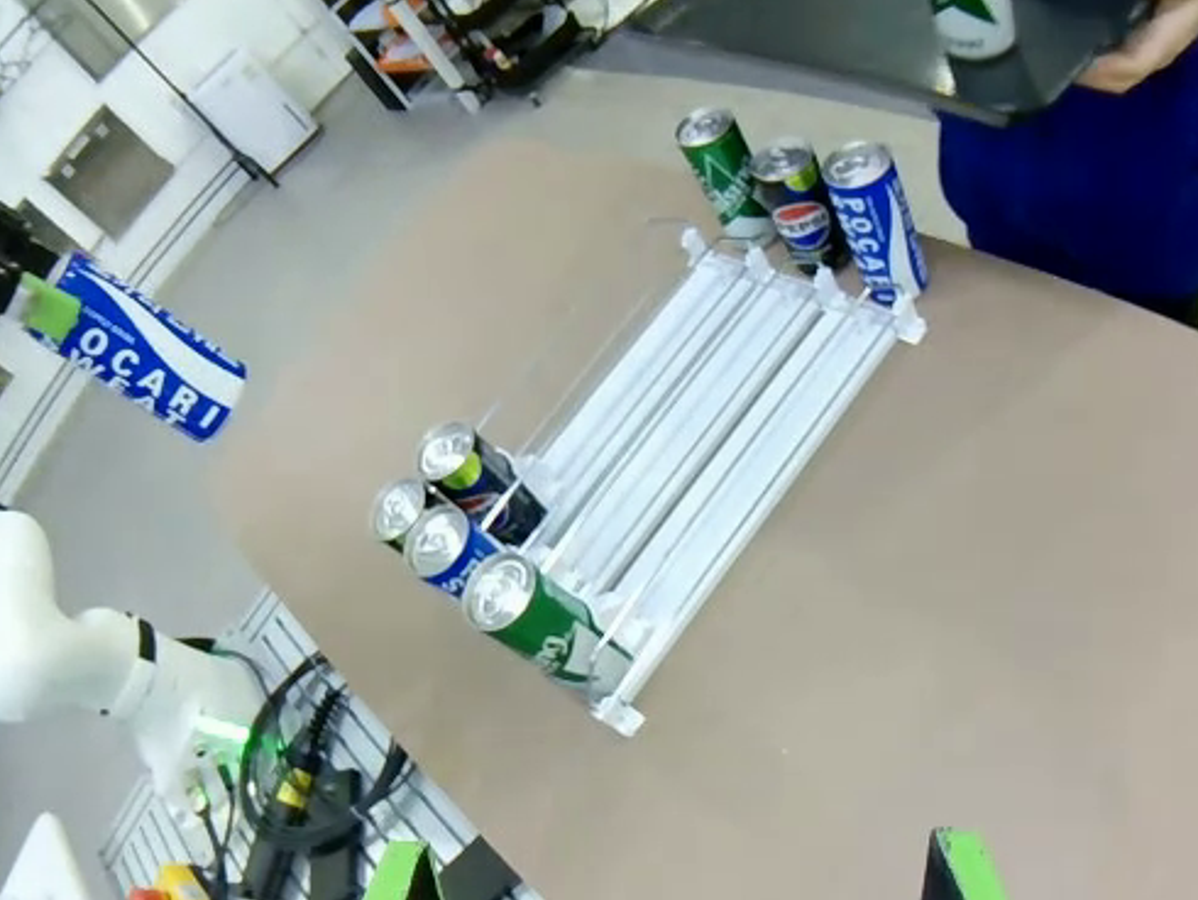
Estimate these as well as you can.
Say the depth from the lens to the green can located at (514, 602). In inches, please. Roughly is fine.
~20 inches
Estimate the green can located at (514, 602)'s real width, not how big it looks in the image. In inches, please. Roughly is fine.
~2 inches
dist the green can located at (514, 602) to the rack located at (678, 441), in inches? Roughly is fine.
~9 inches
